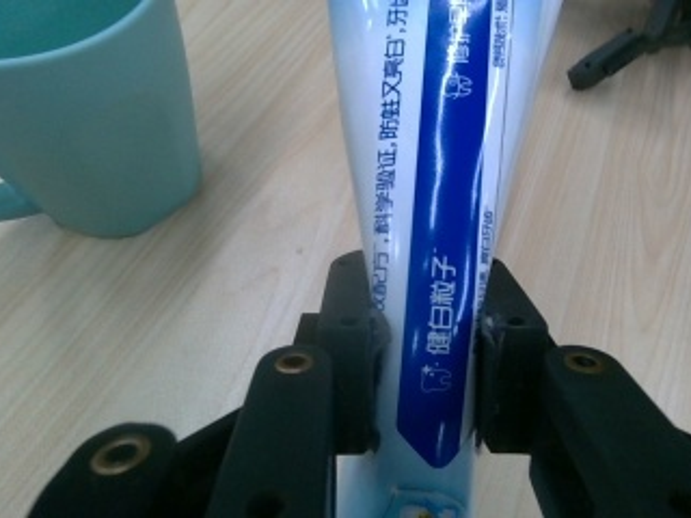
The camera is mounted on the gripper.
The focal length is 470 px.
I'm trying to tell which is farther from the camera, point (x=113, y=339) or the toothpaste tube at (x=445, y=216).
Point (x=113, y=339)

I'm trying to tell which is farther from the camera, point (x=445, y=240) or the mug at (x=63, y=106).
The mug at (x=63, y=106)

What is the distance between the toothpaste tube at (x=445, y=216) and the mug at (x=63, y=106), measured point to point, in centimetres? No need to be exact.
12 centimetres

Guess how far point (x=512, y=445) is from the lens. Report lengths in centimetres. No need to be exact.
8 centimetres

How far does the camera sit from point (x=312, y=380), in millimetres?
67 millimetres

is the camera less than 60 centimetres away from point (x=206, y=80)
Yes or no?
Yes

